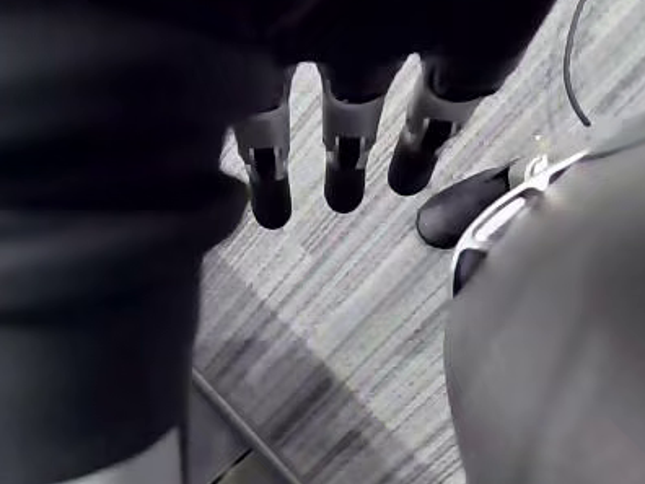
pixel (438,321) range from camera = 63.9 centimetres.
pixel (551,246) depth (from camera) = 15.5 centimetres.
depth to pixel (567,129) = 60.2 centimetres.
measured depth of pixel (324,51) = 7.2 centimetres.
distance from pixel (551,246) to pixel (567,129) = 50.7 centimetres.
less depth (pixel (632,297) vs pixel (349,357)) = Pixel (632,297).
